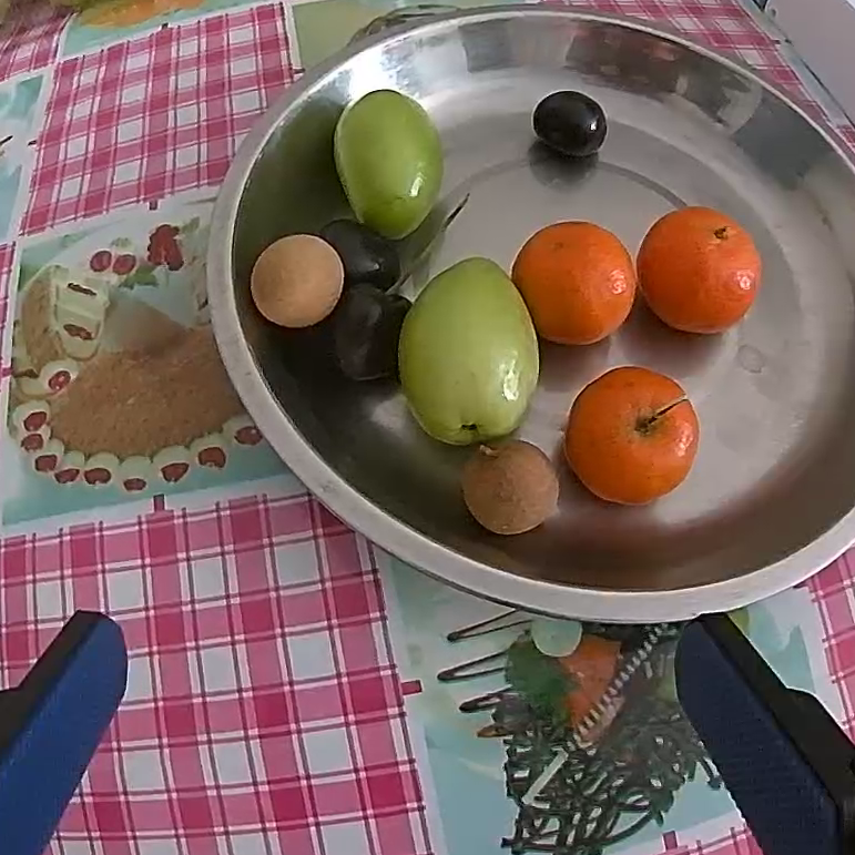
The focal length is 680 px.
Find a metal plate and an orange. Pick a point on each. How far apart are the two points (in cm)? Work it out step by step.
Metal plate: pixel (808, 398), depth ~ 19.2 cm
Orange: pixel (574, 267), depth ~ 18.1 cm
Offset across the image ~ 9.2 cm
Depth offset = 19.2 - 18.1 = 1.1 cm
Distance = sqrt(offset across the image**2 + depth offset**2) = sqrt(9.2**2 + 1.1**2) = 9.3 cm
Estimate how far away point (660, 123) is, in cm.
23.9
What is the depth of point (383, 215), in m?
0.21
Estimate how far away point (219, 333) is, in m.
0.18
